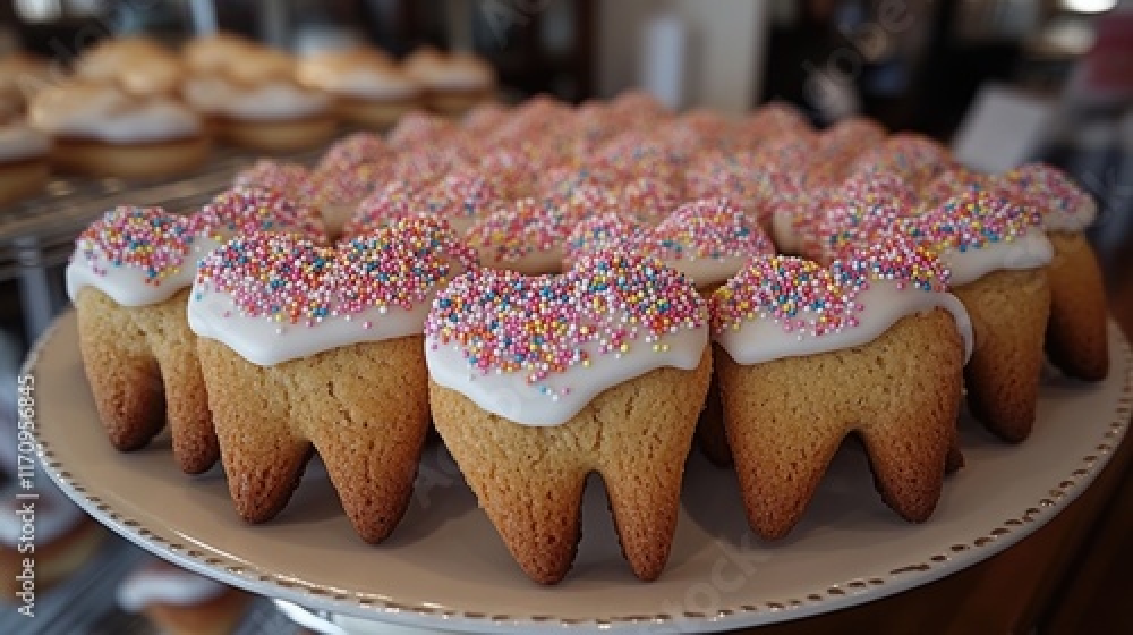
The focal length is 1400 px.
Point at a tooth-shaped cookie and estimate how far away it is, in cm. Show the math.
Position in the image: (572, 400)
Endpoints: (560, 275), (567, 570)
Size in pixels = sqrt((567 - 560)^2 + (570 - 275)^2) = 295 px
Physical size: about 7.5 cm
Depth = focal length * physical size / size in pixels = 1400 * 7.5 / 295 = 35.6 cm
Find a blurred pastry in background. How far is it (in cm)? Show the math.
Position in the image: (118, 132)
Endpoints: (28, 114), (209, 146)
Size in pixels = sqrt((209 - 28)^2 + (146 - 114)^2) = 184 px
Physical size: about 8.1 cm
Depth = focal length * physical size / size in pixels = 1400 * 8.1 / 184 = 61.6 cm
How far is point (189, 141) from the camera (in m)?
0.64
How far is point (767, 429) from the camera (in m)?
0.38
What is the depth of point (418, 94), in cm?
79.4
